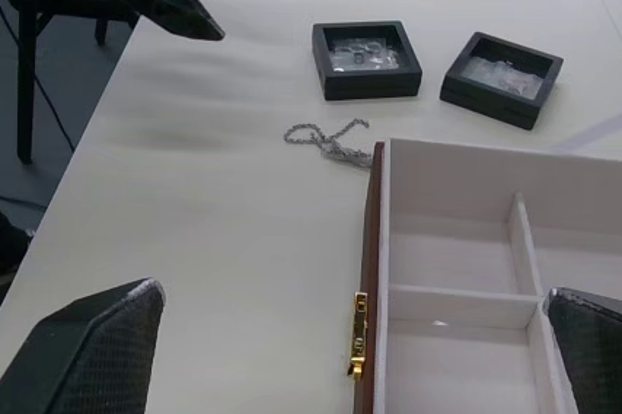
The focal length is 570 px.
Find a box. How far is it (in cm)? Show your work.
Location: (536, 69)
Edge pixels: (454, 63), (548, 95)
Size in pixels = √((548 − 454)² + (95 − 63)²) = 99 px
Physical size ≈ 6.8 cm
Depth = focal length × physical size / size in pixels = 570 × 6.8 / 99 = 39.2 cm
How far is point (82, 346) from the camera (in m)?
0.070
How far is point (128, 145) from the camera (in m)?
0.364
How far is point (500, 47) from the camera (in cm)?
42.4
